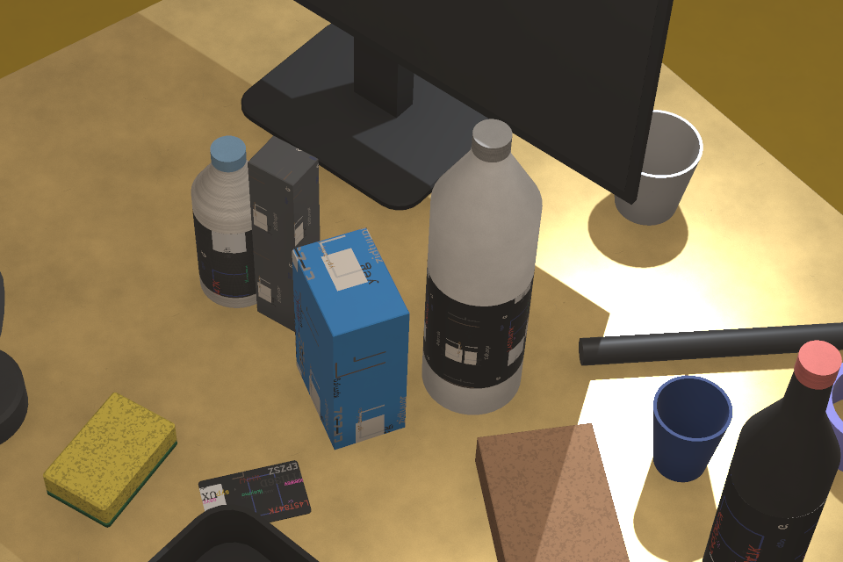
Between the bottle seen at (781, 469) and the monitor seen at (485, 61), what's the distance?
About 0.49 m.

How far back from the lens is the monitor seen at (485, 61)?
About 1.65 m.

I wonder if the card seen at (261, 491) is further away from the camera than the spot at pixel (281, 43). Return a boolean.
False

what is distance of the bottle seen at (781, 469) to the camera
About 1.34 m.

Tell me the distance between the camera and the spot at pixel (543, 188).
About 1.77 m.

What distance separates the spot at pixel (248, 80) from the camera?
About 1.85 m.

